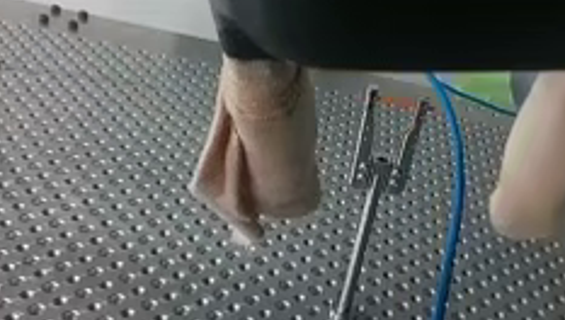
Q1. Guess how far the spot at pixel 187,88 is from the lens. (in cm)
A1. about 71.6 centimeters

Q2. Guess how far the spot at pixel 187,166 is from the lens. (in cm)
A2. about 60.6 centimeters

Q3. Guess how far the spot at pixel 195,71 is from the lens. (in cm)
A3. about 74.8 centimeters

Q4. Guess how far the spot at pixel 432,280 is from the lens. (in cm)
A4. about 53.1 centimeters

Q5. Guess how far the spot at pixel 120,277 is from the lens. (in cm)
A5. about 49.1 centimeters

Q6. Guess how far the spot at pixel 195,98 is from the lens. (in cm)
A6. about 70.4 centimeters

